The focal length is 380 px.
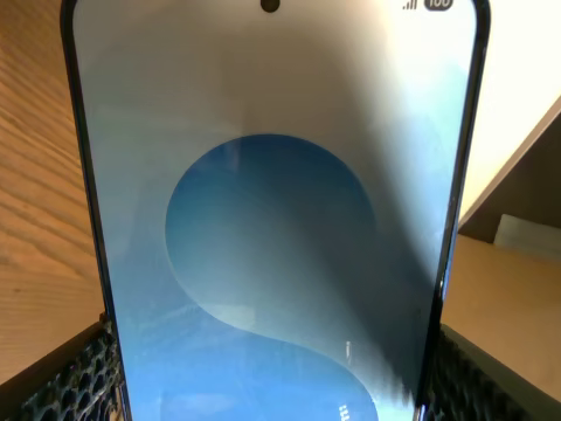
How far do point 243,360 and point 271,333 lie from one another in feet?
0.033

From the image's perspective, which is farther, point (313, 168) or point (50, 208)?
point (50, 208)

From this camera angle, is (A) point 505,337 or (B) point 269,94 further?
(A) point 505,337

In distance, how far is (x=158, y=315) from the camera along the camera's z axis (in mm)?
86

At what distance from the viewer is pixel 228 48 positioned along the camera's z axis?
0.233 feet

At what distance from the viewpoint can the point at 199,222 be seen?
81 millimetres

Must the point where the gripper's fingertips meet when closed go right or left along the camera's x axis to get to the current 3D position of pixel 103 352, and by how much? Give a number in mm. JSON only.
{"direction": "left", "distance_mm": 39}

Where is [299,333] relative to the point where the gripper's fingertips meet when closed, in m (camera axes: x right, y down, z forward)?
(0.007, -0.005, -0.007)

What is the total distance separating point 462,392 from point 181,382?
0.064m

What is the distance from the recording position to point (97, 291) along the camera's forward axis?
365 mm

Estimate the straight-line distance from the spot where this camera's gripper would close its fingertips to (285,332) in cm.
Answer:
0.9

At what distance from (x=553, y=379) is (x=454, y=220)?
970 mm

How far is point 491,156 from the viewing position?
0.579m

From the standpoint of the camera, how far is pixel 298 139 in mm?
75

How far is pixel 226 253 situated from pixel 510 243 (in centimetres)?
100.8

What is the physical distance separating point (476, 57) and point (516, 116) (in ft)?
1.604

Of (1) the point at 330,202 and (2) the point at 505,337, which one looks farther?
(2) the point at 505,337

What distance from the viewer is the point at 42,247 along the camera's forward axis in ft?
0.956

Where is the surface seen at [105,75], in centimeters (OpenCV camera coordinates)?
(-3.4, -2.6, 7.2)

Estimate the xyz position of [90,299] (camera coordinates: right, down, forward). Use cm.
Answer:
(-18.3, 8.6, 36.0)

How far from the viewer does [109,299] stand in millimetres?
85

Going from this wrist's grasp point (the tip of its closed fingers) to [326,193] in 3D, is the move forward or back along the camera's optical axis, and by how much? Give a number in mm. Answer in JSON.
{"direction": "back", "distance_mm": 17}

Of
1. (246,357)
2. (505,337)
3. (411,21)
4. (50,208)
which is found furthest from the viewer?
(505,337)

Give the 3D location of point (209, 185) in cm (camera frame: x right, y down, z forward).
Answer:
(-1.5, -0.5, 7.8)

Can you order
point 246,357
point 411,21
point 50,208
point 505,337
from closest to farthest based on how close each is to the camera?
point 411,21, point 246,357, point 50,208, point 505,337

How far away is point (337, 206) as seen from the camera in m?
0.079

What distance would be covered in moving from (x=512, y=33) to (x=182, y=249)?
0.411 m
